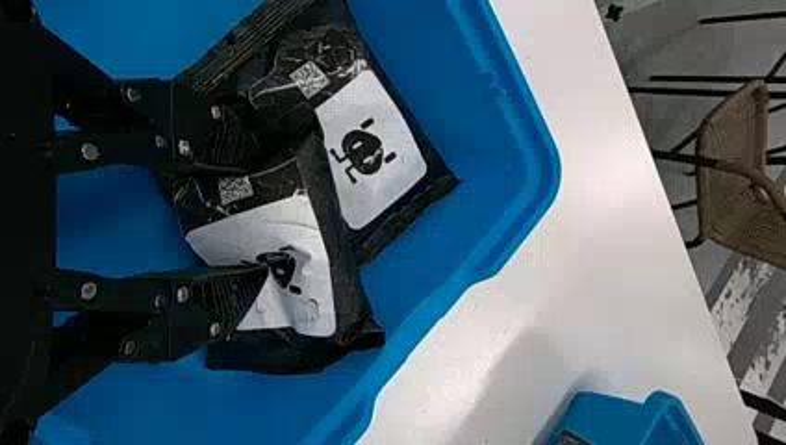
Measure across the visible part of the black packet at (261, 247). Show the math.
Physical span: about 9.5 cm
Opposite edges: (239, 177), (302, 371)
Apparent span = sqrt((302 - 239)^2 + (371 - 177)^2) = 204 px
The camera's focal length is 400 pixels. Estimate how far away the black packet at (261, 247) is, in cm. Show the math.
Distance from the camera = focal length * physical span / apparent span = 400 * 9.5 / 204 = 18.6 cm
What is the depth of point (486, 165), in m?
0.236
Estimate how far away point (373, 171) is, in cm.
21.5
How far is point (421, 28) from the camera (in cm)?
19.8
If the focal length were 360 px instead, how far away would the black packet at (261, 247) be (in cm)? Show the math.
Distance from the camera = focal length * physical span / apparent span = 360 * 9.5 / 204 = 16.8 cm
